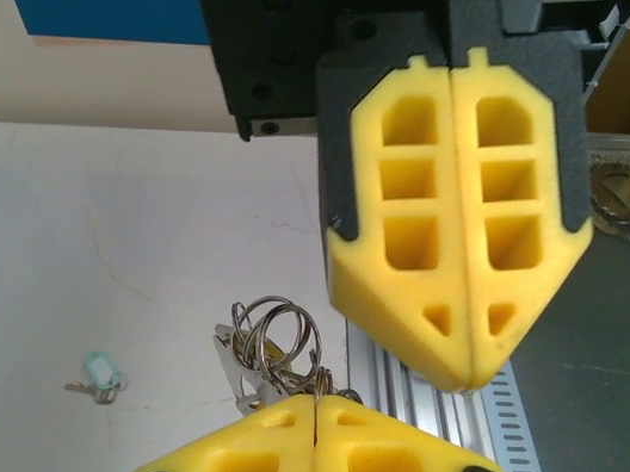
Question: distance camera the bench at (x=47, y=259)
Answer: 552mm

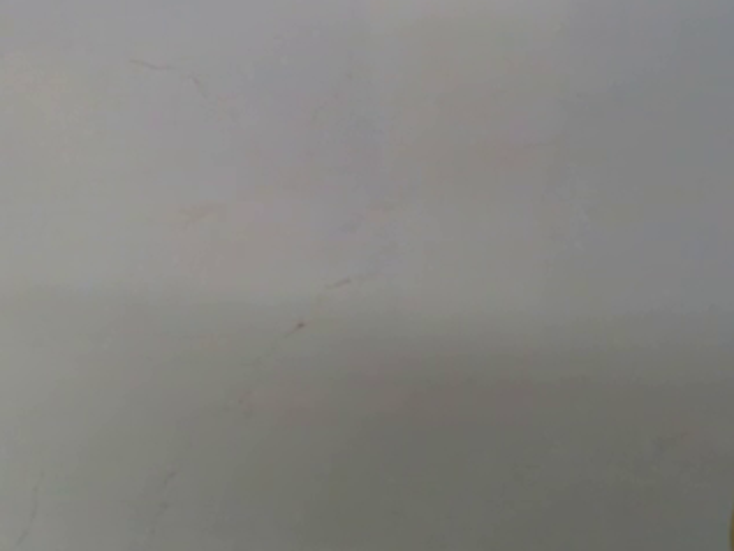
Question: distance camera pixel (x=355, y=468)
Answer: 167mm

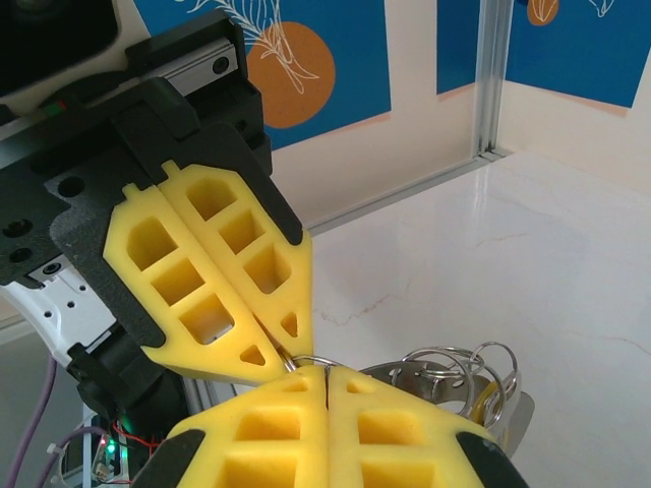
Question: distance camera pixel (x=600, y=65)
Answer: 630mm

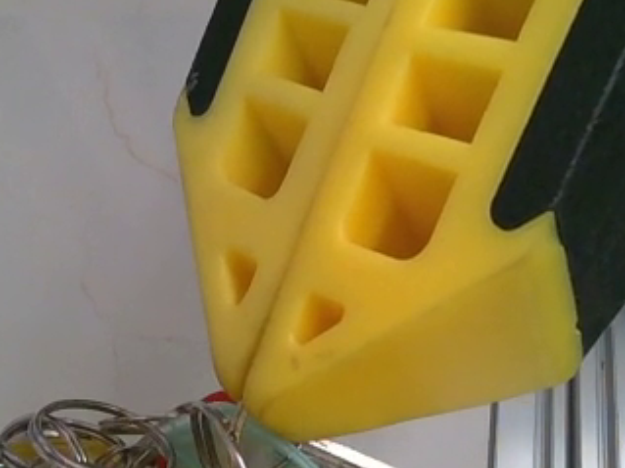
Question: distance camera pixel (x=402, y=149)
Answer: 82mm

